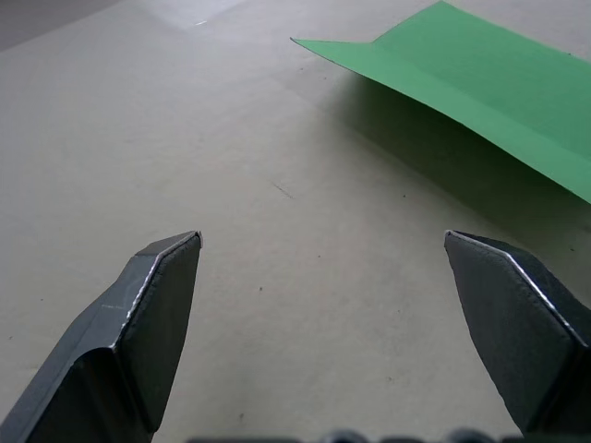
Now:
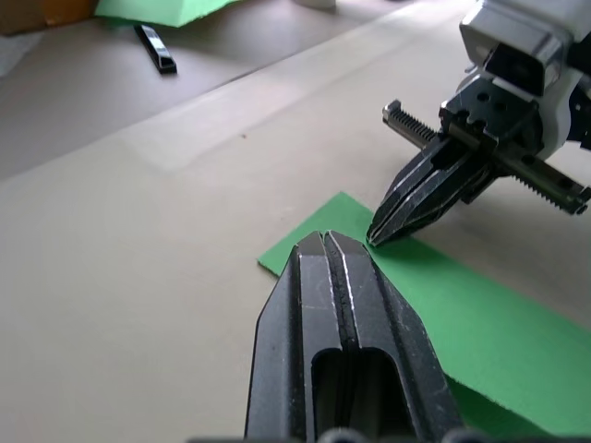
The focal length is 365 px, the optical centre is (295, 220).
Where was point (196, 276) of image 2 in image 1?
[212, 117]
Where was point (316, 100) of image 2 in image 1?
out of view
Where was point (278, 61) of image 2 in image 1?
out of view
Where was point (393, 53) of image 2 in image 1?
out of view
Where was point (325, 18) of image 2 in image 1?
out of view
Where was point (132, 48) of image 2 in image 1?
out of view
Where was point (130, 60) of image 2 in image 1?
out of view
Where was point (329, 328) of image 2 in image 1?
moved
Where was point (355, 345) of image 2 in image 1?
on the gripper
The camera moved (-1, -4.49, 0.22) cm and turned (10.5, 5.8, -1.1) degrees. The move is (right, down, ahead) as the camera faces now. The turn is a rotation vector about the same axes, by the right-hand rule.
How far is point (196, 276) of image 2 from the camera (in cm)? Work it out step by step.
In image 1: (212, 117)
Lens distortion: small
Without the rotation = (212, 117) rotated by (-10.5, -5.8, 1.1) degrees = (177, 183)
Disparity in y = 183 - 276 = -93 px
Pixels from centre = 183 - 220 = -37 px
Depth = (focal length * move down - pixels from centre * move ahead) / disparity = (365 * (-4.49) - (-37) * 0.22) / (-93) = (-1638.85 - (-8.14)) / (-93) = -1630.71 / (-93) = 17.5 cm
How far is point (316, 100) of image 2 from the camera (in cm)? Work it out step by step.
In image 1: out of view, so can't triangulate
Depth by eye ~ 29.5 cm
